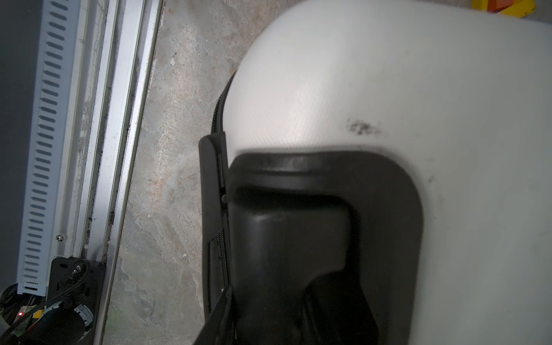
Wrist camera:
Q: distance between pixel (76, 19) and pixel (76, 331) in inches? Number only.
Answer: 16.6
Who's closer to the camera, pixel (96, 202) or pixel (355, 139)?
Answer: pixel (355, 139)
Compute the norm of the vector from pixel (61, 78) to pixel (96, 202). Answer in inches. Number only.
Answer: 6.5
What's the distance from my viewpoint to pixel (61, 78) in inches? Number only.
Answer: 10.2
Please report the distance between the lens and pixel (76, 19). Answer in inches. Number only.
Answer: 9.9
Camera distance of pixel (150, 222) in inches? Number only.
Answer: 12.2
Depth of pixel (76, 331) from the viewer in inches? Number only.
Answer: 11.8
